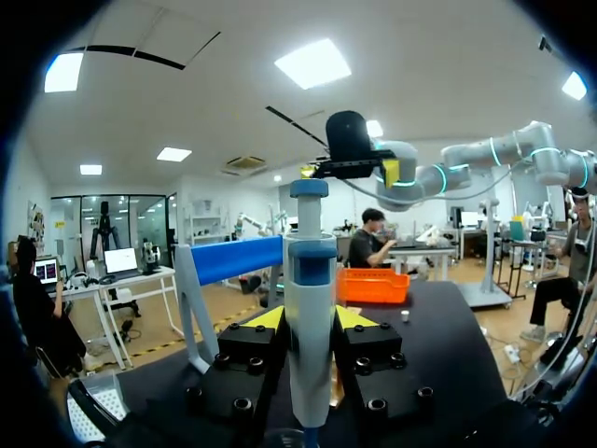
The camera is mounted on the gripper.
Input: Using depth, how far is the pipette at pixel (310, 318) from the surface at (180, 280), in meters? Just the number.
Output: 0.282
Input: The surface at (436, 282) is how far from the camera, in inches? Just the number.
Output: 29.3
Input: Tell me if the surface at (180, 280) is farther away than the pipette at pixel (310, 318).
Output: Yes.
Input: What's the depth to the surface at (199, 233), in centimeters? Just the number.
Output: 435.6
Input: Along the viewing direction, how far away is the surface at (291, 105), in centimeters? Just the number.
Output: 218.9
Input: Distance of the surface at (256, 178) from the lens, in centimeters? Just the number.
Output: 544.5
